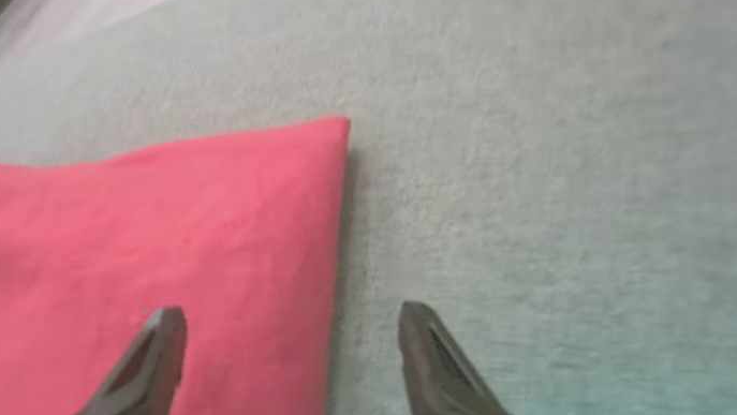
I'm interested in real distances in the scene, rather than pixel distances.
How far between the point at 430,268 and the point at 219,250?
0.05m

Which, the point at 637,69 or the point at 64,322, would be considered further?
the point at 637,69

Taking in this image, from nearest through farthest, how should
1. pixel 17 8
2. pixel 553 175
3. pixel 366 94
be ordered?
1. pixel 553 175
2. pixel 366 94
3. pixel 17 8

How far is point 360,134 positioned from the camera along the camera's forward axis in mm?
176

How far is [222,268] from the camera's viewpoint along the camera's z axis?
0.12 meters

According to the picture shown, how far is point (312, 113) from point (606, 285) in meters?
0.11

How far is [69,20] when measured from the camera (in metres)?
1.66

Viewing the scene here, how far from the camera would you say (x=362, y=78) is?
0.19m

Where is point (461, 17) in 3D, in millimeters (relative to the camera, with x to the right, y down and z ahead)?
(30, -64, 196)

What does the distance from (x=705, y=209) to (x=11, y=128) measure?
36.4 centimetres

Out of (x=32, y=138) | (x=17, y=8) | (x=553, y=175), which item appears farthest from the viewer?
(x=17, y=8)

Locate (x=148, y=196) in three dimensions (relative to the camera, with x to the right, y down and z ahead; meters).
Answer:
(-0.060, -0.003, 0.138)

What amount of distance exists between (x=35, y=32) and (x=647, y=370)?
83.18 inches

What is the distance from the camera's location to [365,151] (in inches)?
6.68

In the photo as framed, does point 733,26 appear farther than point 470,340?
Yes

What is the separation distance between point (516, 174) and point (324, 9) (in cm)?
13.9

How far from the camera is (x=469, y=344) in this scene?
11.9cm

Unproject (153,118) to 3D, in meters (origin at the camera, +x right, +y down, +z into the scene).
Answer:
(-0.099, -0.042, 0.240)

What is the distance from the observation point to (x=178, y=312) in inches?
3.78

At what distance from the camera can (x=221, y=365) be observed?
0.11 m

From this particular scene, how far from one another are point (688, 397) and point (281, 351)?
3.02 inches

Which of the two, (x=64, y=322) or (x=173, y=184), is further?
(x=173, y=184)

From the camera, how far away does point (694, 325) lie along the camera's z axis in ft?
0.35
